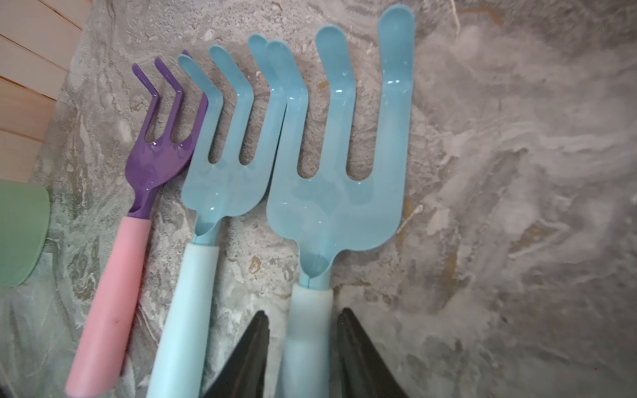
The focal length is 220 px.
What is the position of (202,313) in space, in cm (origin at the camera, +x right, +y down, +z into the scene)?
(-5.5, 5.8, 11.8)

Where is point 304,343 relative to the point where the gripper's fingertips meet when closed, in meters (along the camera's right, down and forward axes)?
(-0.001, 0.001, -0.011)

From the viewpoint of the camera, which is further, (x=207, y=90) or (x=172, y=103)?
(x=172, y=103)

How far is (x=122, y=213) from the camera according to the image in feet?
0.607

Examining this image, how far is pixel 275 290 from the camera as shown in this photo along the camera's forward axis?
115mm

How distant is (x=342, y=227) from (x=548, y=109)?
0.090m

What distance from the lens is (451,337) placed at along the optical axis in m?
0.084

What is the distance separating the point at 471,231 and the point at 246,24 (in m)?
0.188

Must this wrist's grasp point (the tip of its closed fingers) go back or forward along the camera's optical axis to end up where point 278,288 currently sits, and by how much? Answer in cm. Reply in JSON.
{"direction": "forward", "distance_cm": 2.0}

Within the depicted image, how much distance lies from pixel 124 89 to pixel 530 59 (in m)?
0.310

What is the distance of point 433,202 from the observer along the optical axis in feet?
0.310

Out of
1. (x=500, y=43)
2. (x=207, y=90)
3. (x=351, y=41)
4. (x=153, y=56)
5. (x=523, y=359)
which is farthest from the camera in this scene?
(x=153, y=56)

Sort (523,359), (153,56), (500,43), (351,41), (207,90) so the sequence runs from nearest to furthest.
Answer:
(523,359) < (500,43) < (351,41) < (207,90) < (153,56)

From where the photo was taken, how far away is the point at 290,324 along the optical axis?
88 mm

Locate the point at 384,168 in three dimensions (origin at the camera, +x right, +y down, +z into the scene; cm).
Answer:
(3.6, -1.2, 10.0)

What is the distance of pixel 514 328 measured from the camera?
77mm

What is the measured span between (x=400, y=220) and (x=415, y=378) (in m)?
0.057

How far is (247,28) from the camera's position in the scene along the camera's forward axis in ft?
0.537

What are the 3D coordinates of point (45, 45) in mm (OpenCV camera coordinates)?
(-408, -222, 349)

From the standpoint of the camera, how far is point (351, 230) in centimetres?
9.8

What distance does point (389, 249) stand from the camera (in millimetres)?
98

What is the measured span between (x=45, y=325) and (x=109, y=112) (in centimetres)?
19.4

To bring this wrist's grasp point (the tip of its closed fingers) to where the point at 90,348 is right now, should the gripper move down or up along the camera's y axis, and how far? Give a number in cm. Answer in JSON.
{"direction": "down", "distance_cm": 3.5}

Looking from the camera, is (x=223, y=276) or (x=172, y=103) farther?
(x=172, y=103)

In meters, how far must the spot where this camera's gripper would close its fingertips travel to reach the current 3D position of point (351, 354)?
0.025

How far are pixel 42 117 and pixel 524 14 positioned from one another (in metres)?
0.584
